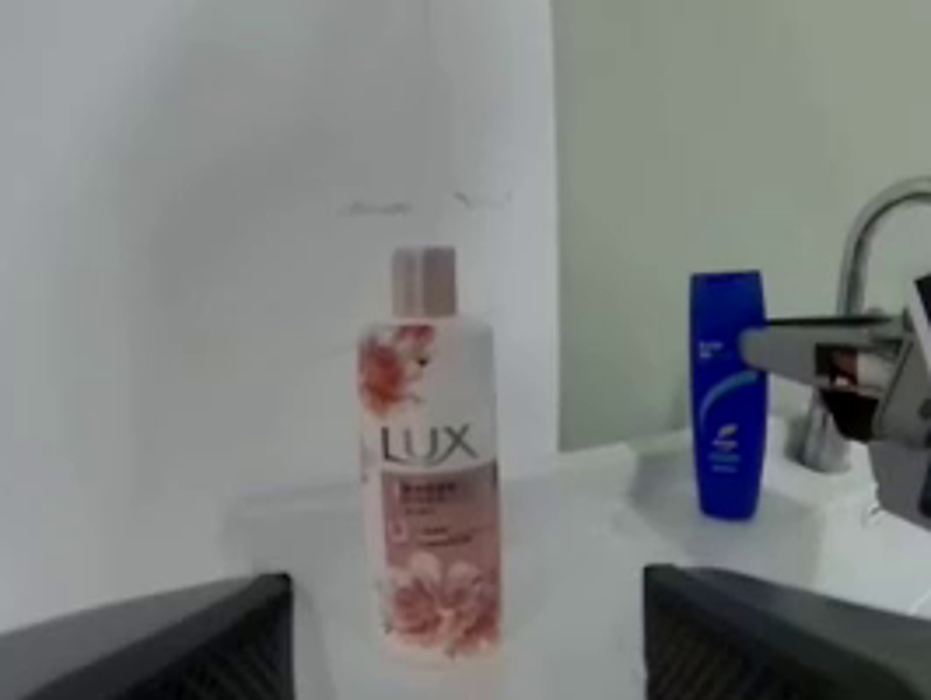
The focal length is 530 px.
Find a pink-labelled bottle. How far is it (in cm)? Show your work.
Position in the image: (428, 460)
Edges: (361, 453), (493, 447)
Size in pixels = sqrt((493 - 361)^2 + (453 - 447)^2) = 132 px
Physical size ≈ 6.4 cm
Depth = focal length * physical size / size in pixels = 530 * 6.4 / 132 = 25.7 cm
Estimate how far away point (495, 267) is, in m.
0.37
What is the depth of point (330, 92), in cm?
32.9
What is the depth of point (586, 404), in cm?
57.5
